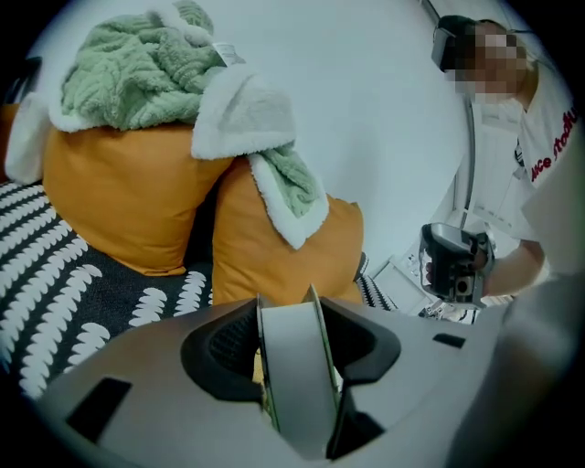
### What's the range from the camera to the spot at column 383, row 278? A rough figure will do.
approximately 1254 mm

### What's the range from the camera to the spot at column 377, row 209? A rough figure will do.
approximately 796 mm

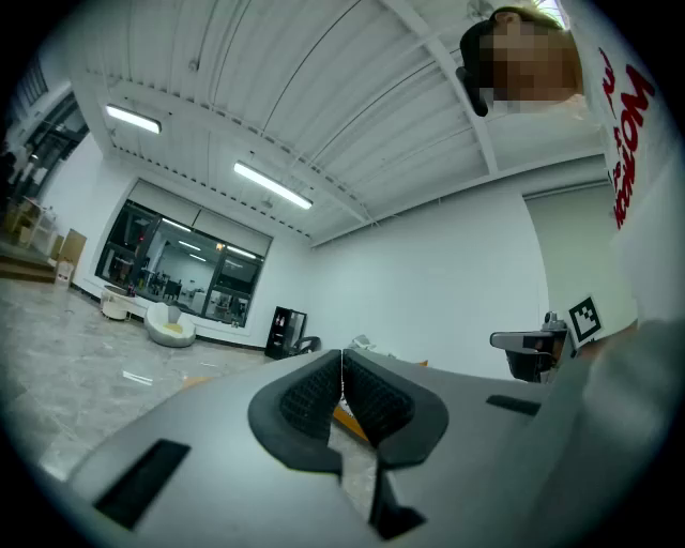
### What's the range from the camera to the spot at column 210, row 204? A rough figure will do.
approximately 2712 mm

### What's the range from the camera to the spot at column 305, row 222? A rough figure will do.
approximately 3359 mm

